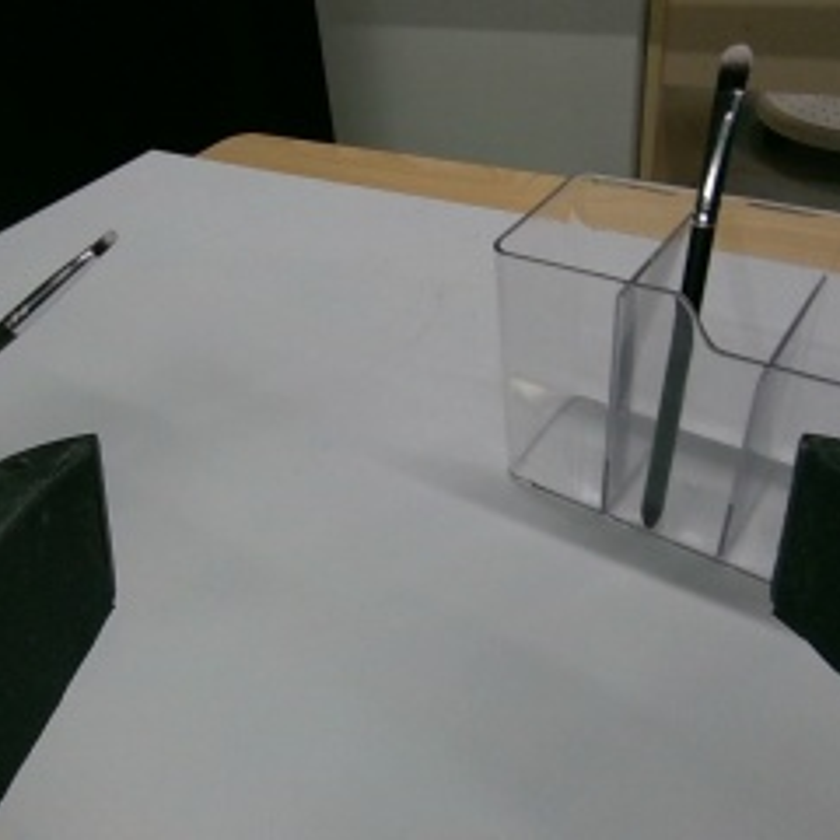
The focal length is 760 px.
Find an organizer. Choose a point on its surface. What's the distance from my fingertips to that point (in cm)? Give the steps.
Where the fingertips would meet: at (432, 464), depth: about 11.2 cm
Organizer: at (834, 341), depth: about 24.1 cm
Ahead = object depth - fingertip depth = 24.1 - 11.2 = 12.9 cm
Right of the fingertips: about 13.8 cm
Down from the fingertips: about -3.2 cm
Straight-line distance = sqrt(ahead^2 + right^2 + down^2) = sqrt(12.9^2 + 13.8^2 + (-3.2)^2) = 19.2 cm
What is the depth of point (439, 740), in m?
0.223
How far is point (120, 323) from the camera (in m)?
0.436
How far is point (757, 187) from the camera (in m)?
1.628
